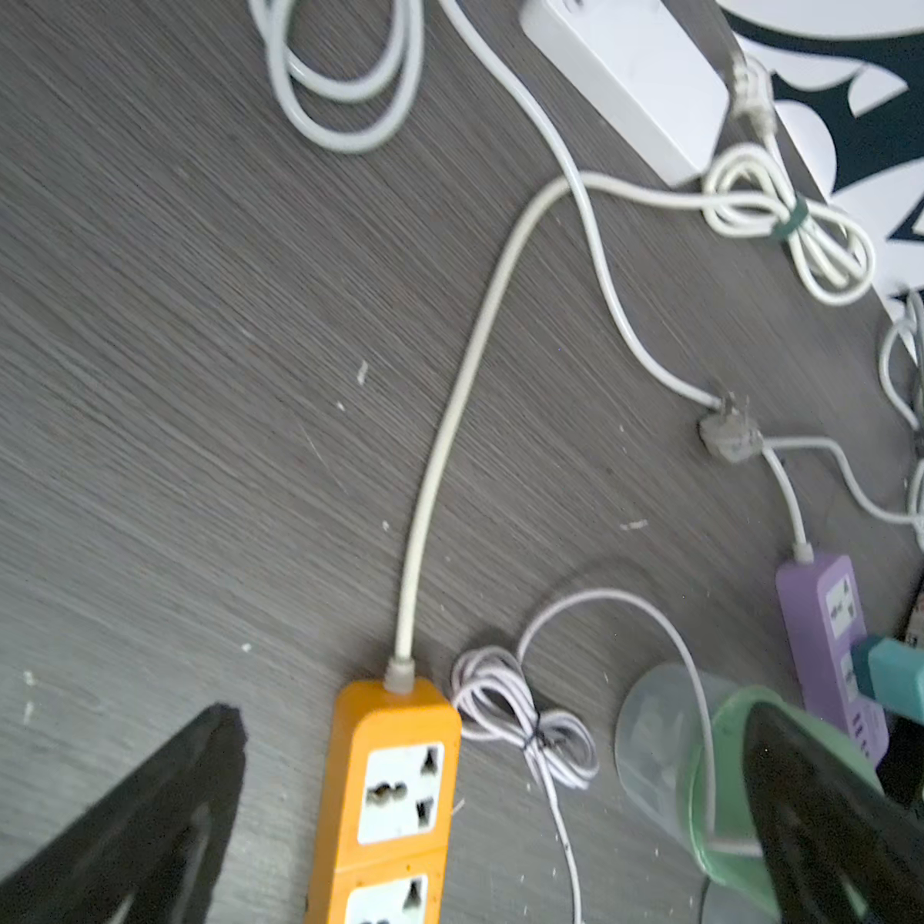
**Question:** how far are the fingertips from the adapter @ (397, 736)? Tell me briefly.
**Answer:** Around 5.3in, I'd say.

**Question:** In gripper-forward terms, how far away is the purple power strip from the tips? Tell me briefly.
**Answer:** 8.3in in the pointing direction.

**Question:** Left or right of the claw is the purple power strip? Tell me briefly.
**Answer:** From what I can see, right.

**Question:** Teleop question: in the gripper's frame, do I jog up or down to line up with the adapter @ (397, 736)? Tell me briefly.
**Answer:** It's down in the gripper's frame.

